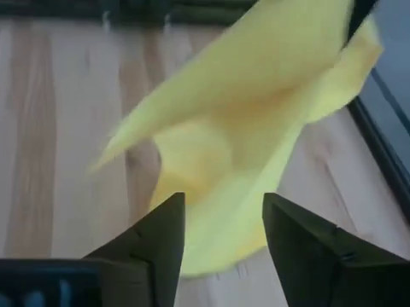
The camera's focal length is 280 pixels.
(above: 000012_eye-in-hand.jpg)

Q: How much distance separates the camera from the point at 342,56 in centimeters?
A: Approx. 9.9 centimeters
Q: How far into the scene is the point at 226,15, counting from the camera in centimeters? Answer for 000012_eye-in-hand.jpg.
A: Approx. 55.6 centimeters
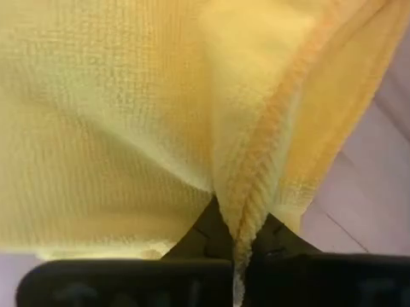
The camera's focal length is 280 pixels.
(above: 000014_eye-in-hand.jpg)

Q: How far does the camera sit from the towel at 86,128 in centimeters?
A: Approx. 10.9 centimeters
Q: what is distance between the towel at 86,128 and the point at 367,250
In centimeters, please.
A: Approx. 13.4 centimeters
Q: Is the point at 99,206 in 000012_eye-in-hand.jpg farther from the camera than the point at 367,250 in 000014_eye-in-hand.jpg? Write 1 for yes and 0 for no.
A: 1
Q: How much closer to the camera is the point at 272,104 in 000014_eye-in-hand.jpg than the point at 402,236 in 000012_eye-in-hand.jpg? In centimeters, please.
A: 30.5 centimeters
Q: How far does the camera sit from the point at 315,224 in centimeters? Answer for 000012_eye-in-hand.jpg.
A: Approx. 7.8 centimeters
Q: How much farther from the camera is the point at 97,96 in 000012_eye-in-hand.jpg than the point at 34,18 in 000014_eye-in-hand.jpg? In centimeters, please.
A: 31.0 centimeters
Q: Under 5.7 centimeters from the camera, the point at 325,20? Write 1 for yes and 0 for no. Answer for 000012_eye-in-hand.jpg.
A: 0
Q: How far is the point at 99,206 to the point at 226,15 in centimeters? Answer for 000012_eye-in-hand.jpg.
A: Approx. 44.2 centimeters
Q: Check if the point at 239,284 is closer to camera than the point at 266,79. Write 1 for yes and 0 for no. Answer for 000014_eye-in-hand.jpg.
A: 1
